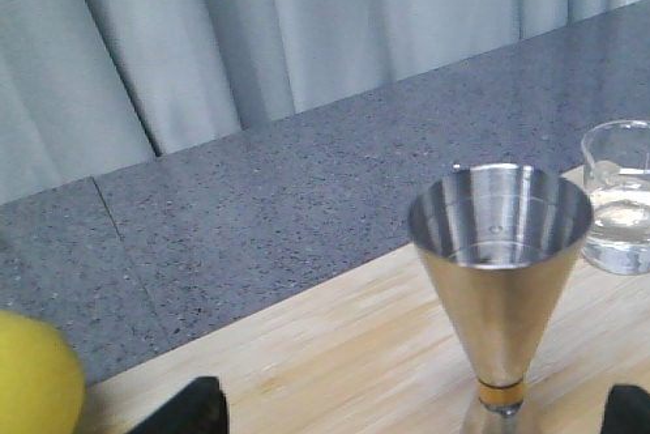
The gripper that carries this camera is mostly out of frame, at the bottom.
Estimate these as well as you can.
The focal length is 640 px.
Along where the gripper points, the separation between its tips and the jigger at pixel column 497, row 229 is 7 centimetres.
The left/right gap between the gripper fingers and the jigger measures 2 centimetres right.
